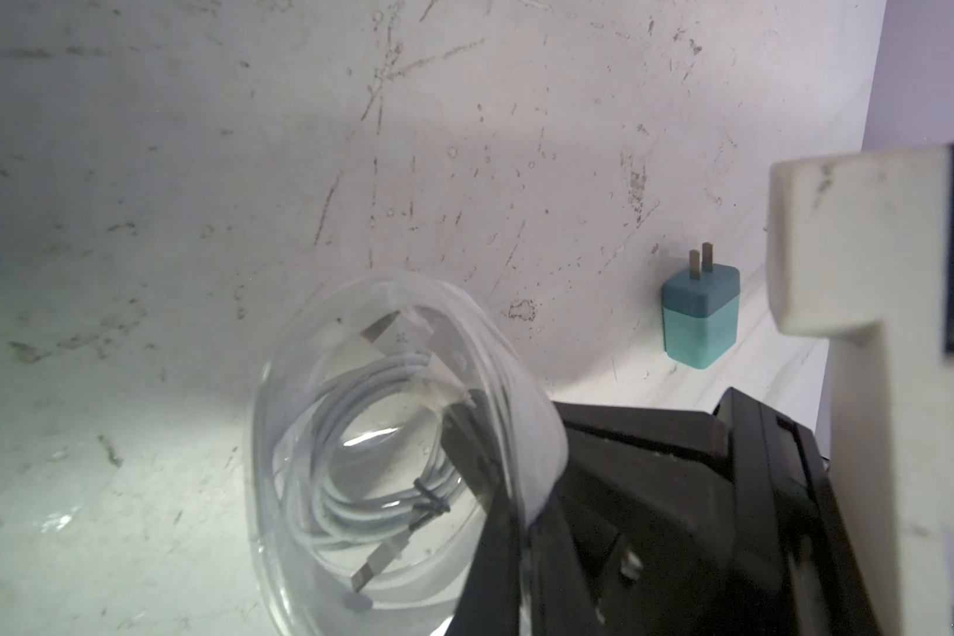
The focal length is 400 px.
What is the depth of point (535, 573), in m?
0.069
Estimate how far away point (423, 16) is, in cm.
12.4
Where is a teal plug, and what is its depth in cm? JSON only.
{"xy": [703, 291], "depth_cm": 21.2}
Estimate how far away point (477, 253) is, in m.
0.150
